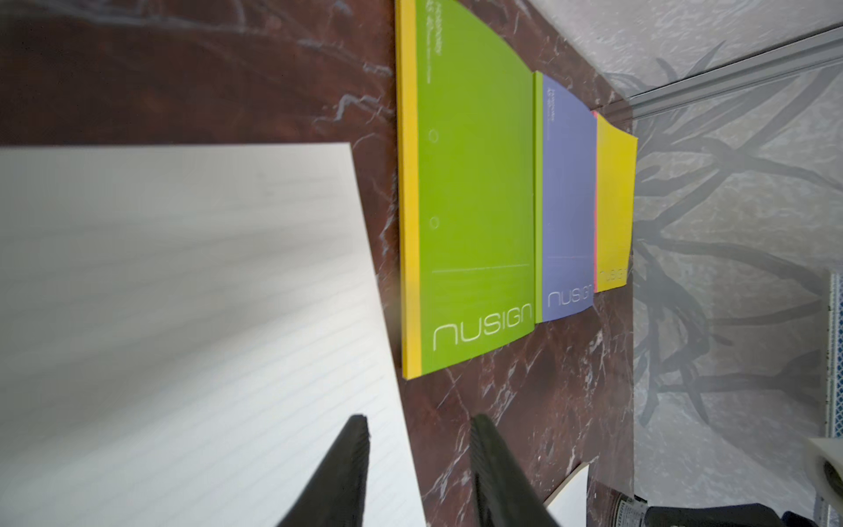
<question>Is the green cover at (475, 79) on the gripper's right or left side?
A. right
B. left</question>
<answer>A</answer>
<question>Would you need to slide right to line up with the notebook at (475, 275)?
A. Yes
B. No</question>
<answer>A</answer>
<question>how far ahead along the gripper direction is the green cover at (475, 79)
A. 4.5in
B. 3.1in
C. 2.1in
D. 6.8in</question>
<answer>D</answer>
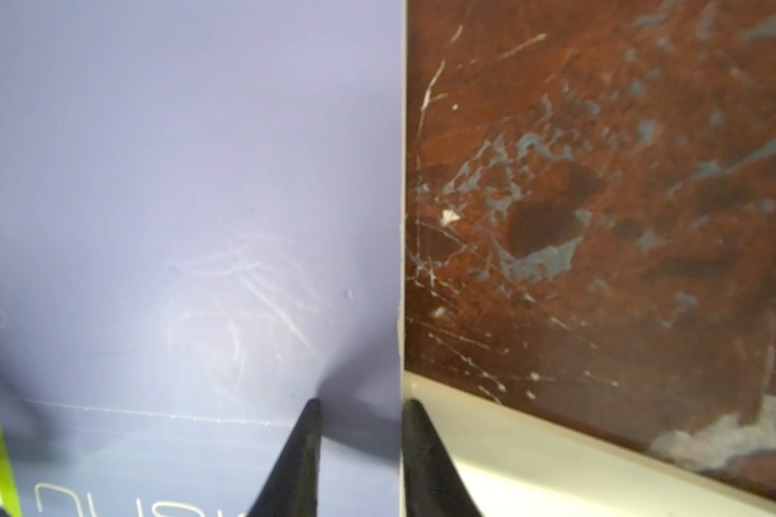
<question>Is the green strip on the gripper's right or left side?
A. left
B. right</question>
<answer>A</answer>
<question>how far ahead along the gripper direction is the green strip
(Unit: inches)</question>
<answer>0.2in</answer>
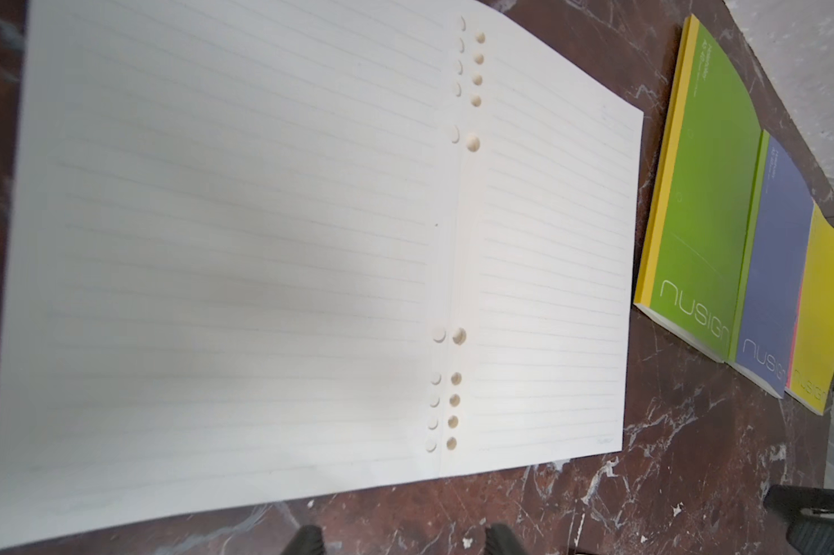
<question>Is the notebook at (319, 264) on the gripper's right or left side?
A. right
B. left</question>
<answer>B</answer>
<question>how far ahead along the gripper direction is the notebook at (319, 264)
A. 2.0in
B. 3.0in
C. 7.4in
D. 4.7in</question>
<answer>B</answer>
